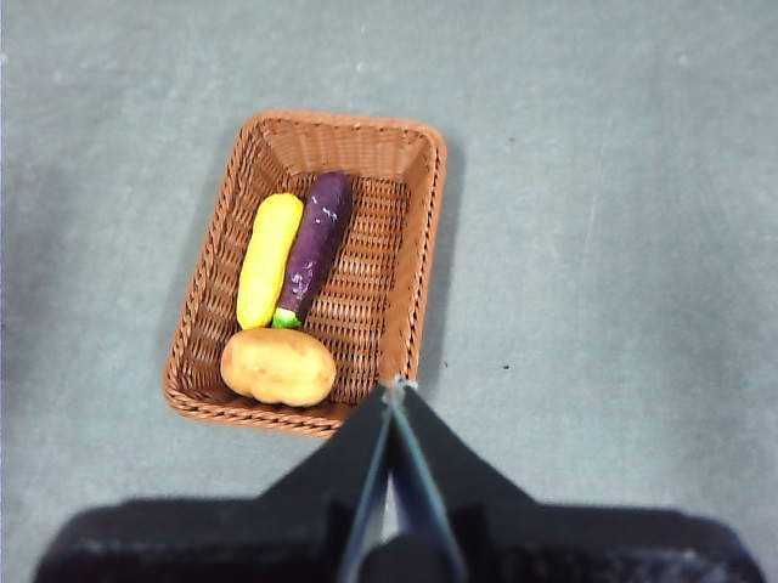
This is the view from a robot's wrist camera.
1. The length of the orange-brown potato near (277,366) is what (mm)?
92 millimetres
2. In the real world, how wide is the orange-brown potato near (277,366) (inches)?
2.3 inches
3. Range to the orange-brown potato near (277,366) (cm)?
42.2 centimetres
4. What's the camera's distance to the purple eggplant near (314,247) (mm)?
481 millimetres
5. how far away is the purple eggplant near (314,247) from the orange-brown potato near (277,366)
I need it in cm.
11.5 centimetres
